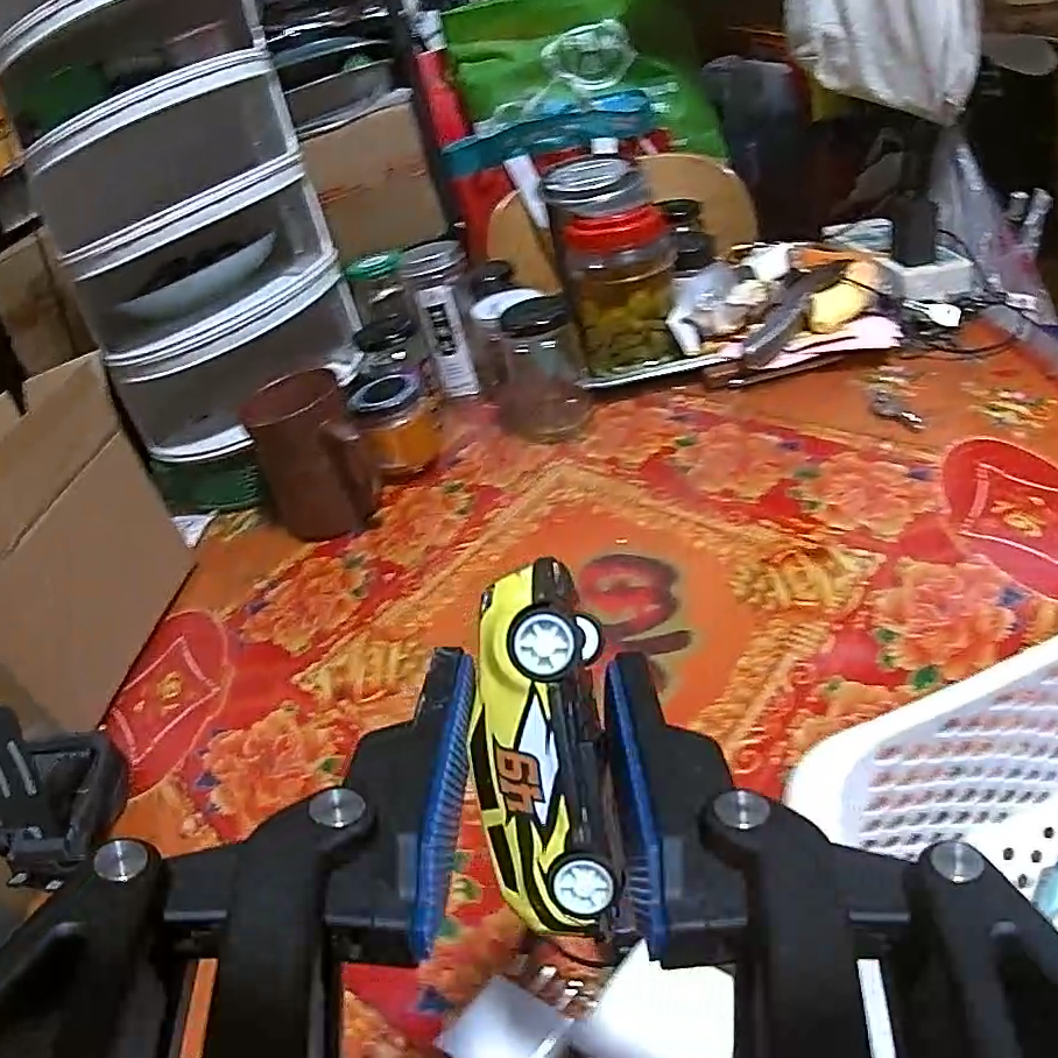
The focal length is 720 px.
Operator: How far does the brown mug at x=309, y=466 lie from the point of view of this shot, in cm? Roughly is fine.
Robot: 52 centimeters
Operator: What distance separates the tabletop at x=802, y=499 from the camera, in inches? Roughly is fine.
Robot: 19 inches
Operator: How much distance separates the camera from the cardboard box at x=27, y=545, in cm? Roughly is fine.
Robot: 39 centimeters
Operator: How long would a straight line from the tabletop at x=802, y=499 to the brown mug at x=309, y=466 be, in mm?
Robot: 360 millimeters
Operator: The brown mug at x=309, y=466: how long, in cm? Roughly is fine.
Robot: 14 centimeters
